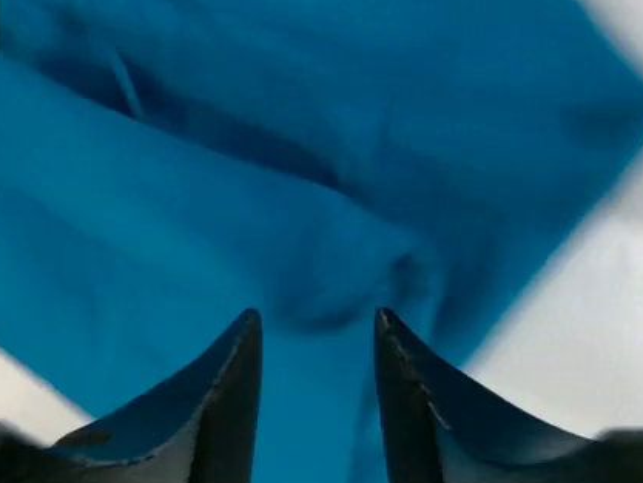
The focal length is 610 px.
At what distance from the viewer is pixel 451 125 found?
0.182 m

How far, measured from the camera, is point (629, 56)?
0.538 ft

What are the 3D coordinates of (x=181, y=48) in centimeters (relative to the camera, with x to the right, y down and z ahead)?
(-4.9, -6.8, 21.1)

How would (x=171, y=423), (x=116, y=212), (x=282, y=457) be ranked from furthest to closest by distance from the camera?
(x=282, y=457)
(x=116, y=212)
(x=171, y=423)

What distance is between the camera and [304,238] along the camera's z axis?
200 mm

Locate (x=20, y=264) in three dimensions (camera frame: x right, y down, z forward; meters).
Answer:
(-0.131, 0.010, 0.264)

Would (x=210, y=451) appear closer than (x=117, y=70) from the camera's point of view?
Yes

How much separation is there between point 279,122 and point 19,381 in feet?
0.829

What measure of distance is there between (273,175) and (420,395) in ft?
0.394

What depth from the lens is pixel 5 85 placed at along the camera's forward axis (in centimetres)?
20.2

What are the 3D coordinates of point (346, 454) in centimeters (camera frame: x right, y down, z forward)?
(1.0, 8.3, 23.8)

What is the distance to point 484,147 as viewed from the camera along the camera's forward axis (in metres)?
0.178

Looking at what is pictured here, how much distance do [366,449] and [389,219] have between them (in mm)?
97

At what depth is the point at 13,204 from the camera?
0.248 metres

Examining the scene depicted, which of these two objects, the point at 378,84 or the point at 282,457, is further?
the point at 282,457

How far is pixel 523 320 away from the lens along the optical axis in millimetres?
207

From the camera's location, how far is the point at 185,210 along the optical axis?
20.8cm

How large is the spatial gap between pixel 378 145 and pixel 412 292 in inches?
1.89

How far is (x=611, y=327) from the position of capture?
0.196 m

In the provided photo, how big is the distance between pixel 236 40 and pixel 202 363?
0.437ft

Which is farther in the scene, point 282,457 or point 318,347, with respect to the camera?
point 282,457

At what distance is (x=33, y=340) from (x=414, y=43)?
21.7cm

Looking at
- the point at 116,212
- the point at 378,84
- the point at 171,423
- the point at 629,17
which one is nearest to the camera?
the point at 171,423
